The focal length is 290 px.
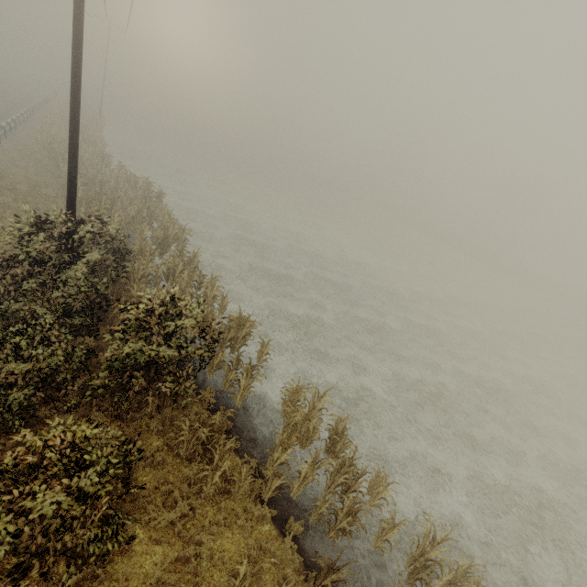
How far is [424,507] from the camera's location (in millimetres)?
9086

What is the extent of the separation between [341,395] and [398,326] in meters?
9.12

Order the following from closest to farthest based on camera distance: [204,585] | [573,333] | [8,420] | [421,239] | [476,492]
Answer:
[204,585] < [8,420] < [476,492] < [573,333] < [421,239]

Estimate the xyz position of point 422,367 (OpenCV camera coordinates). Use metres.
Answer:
(7.06, 4.04, 16.08)

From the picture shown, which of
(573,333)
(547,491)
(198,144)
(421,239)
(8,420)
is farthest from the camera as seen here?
(198,144)

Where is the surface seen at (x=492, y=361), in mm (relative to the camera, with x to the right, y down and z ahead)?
(13424, 4598, 19750)

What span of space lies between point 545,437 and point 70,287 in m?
21.0

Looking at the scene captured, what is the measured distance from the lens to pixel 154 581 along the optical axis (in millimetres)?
5480

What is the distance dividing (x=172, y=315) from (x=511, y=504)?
1314 cm

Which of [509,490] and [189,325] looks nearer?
[189,325]

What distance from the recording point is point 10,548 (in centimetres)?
403

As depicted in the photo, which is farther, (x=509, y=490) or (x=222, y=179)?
(x=222, y=179)

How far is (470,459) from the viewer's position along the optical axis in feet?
37.6

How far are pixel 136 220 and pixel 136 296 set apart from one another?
28.8ft

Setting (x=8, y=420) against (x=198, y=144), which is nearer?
(x=8, y=420)

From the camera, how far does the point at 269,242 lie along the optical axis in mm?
24859

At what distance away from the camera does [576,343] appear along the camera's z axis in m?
29.7

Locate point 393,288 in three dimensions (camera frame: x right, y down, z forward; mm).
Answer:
(8742, -439, 25547)
